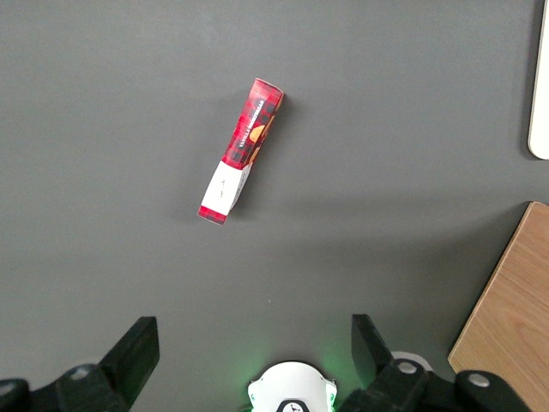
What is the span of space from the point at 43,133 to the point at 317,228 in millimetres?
500

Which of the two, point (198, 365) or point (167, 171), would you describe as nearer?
point (167, 171)

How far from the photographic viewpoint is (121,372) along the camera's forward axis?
11.5cm

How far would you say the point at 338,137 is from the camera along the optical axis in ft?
1.81

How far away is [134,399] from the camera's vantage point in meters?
0.12

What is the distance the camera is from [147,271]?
25.10 inches

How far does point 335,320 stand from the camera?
2.176 feet

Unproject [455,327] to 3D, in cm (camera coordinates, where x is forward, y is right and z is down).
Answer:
(66.2, 35.8, 23.4)

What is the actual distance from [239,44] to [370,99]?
8.77 inches

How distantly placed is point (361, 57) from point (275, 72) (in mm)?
135

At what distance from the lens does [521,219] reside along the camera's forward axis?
0.59 m

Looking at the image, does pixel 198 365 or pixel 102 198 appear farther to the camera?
pixel 198 365

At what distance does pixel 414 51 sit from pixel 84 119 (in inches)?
21.39

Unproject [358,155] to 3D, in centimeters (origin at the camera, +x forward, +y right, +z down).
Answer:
(56.1, 13.8, -9.2)

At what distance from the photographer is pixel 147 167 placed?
22.62 inches

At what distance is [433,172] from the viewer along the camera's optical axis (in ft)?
1.86

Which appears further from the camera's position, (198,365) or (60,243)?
(198,365)

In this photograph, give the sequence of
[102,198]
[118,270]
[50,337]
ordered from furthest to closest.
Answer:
1. [50,337]
2. [118,270]
3. [102,198]

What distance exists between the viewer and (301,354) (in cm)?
69.1

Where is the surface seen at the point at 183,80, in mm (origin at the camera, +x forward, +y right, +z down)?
(529, -150, -208)

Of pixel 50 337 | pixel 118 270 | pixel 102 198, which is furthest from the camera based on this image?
pixel 50 337

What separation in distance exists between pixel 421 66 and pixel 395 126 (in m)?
0.10

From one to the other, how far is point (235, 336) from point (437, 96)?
0.58m
